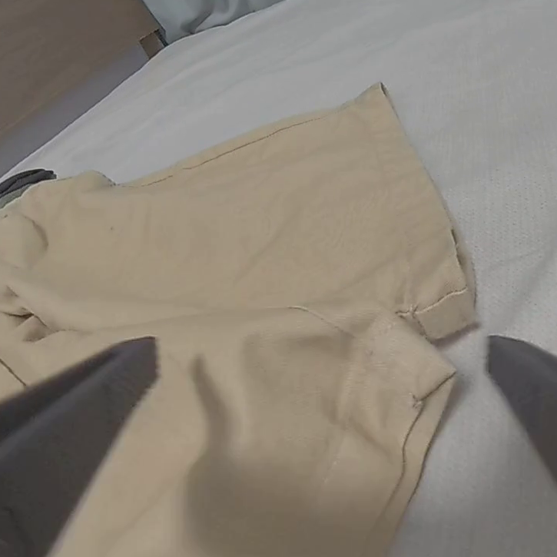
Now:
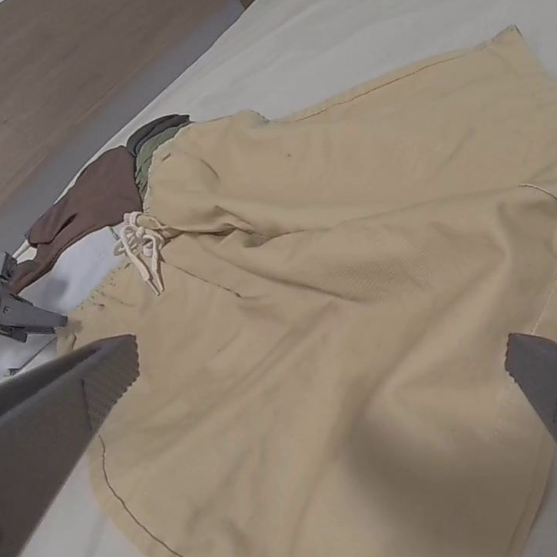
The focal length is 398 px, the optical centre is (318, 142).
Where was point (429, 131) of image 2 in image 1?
[252, 210]
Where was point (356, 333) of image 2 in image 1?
[116, 471]
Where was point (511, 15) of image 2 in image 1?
[383, 73]
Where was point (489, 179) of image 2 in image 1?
[301, 280]
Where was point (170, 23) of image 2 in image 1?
[66, 70]
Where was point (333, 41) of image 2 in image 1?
[207, 99]
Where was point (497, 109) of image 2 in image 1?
[334, 184]
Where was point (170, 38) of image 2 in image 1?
[65, 86]
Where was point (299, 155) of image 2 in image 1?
[119, 229]
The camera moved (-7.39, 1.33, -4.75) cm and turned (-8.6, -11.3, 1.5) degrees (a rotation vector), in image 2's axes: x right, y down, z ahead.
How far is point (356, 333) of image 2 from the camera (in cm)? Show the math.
Same point in image 1: (116, 471)
Lens distortion: too large to triangulate
Estimated depth: about 20.6 cm
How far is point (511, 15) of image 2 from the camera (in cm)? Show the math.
Same point in image 1: (383, 73)
Lens distortion: too large to triangulate
Estimated depth: about 37.9 cm
